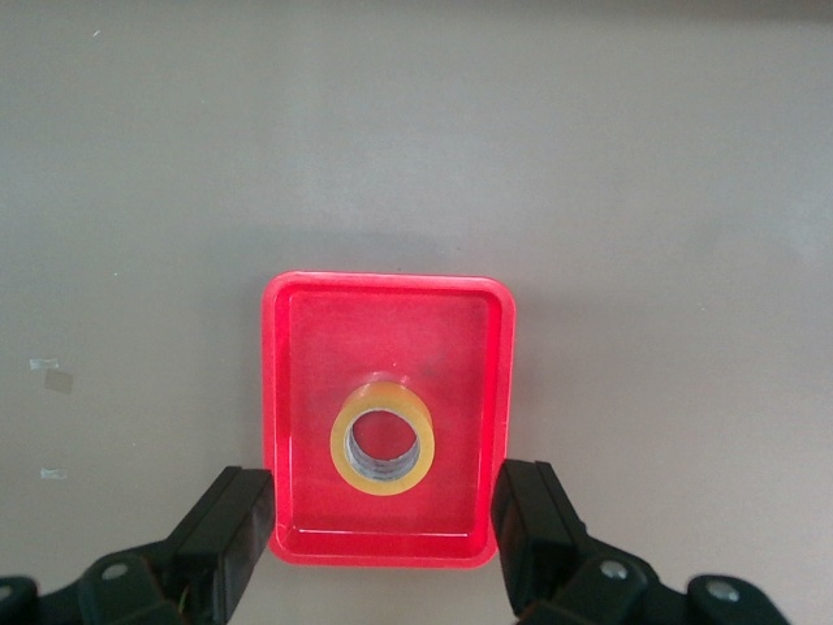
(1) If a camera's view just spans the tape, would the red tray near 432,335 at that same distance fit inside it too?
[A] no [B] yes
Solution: A
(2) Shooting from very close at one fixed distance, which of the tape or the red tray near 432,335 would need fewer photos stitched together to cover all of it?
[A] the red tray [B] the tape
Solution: B
